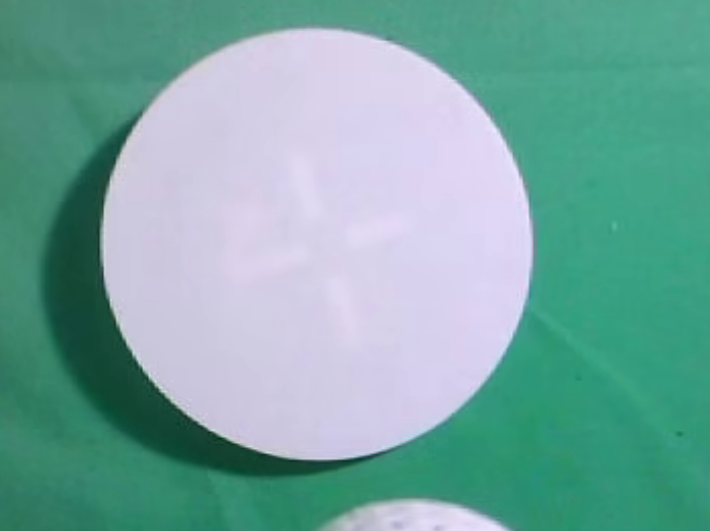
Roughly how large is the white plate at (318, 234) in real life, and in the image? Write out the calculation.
Real span ≈ 11.7 cm
Opposite edges: (164, 91), (469, 396)
Span in the image = sqrt((469 - 164)^2 + (396 - 91)^2) = 431 px
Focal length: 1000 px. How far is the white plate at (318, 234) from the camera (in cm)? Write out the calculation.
Depth = focal length * real span / span in the image = 1000 * 11.7 / 431 = 27.1 cm
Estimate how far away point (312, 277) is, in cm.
27.6
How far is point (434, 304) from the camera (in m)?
0.278
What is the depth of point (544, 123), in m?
0.280
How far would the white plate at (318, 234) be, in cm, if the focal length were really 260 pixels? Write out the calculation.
Depth = focal length * real span / span in the image = 260 * 11.7 / 431 = 7.1 cm
